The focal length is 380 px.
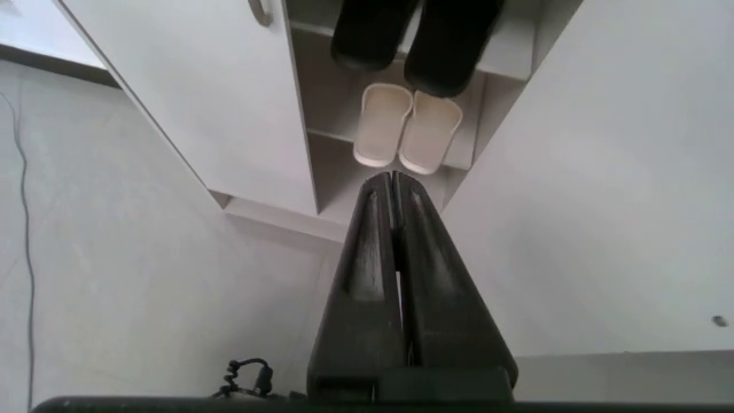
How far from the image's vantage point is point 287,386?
868 millimetres

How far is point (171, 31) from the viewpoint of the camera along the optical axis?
0.443 m

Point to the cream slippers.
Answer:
(382, 124)

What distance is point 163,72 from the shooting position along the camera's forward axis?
1.722 ft

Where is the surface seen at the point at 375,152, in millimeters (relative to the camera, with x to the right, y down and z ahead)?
(21, -85, 620)

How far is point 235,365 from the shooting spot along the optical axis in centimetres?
90.4

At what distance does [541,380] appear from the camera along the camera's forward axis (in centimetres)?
91.5

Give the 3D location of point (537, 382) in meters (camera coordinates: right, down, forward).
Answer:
(0.431, 0.443, 0.912)

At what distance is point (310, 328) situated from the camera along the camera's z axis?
90.5 cm

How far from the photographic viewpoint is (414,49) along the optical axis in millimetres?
443

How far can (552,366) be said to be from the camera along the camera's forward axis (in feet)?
3.031
